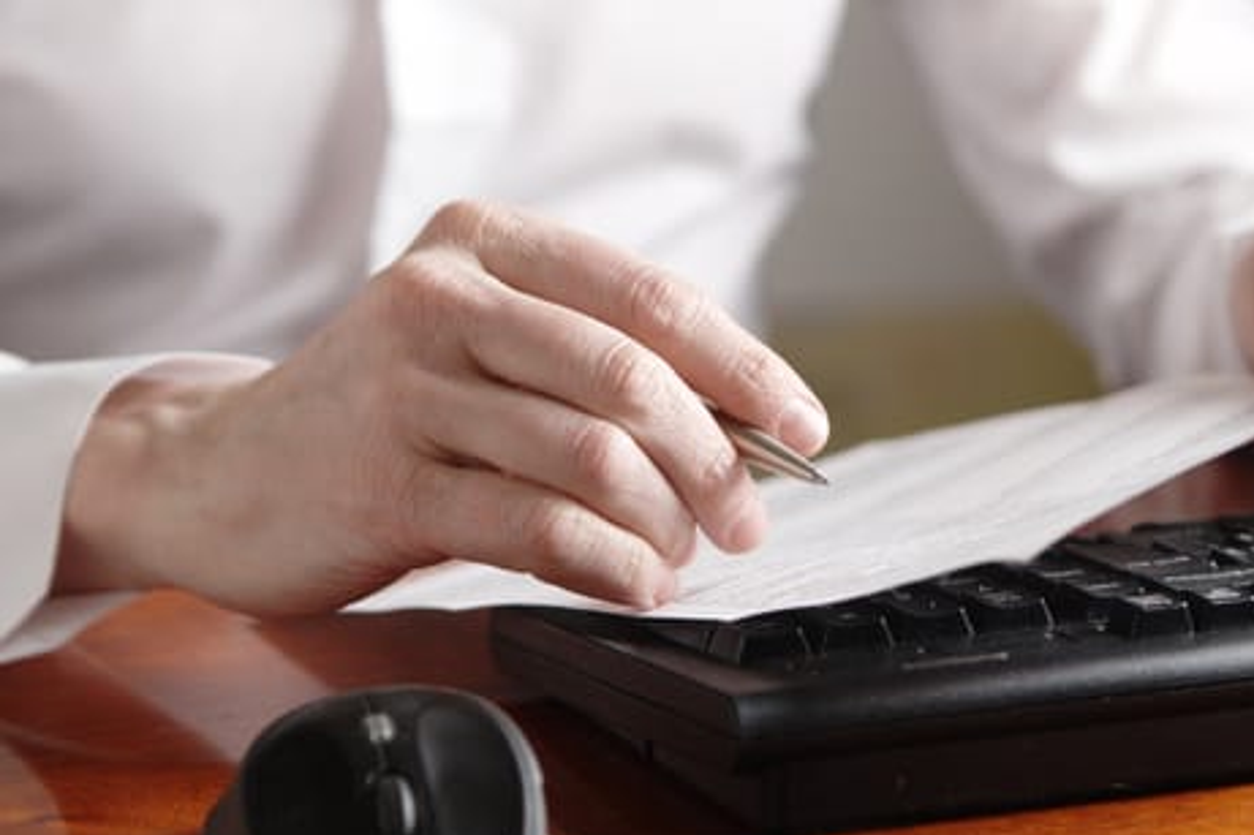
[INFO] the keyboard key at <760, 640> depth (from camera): 657 mm
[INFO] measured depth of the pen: 713 mm
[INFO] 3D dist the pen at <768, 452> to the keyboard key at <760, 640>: 68 mm
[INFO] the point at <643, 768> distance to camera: 688 mm
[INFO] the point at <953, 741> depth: 640 mm
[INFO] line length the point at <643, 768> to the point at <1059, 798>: 94 mm
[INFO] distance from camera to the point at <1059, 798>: 652 mm
